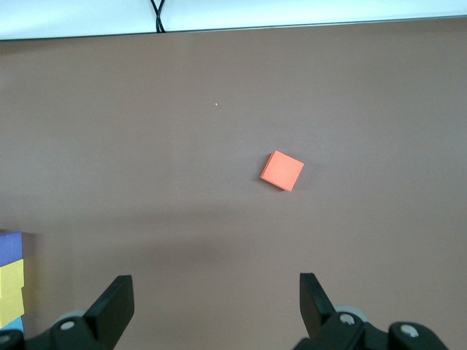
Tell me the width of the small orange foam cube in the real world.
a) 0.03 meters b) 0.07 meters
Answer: b) 0.07 meters
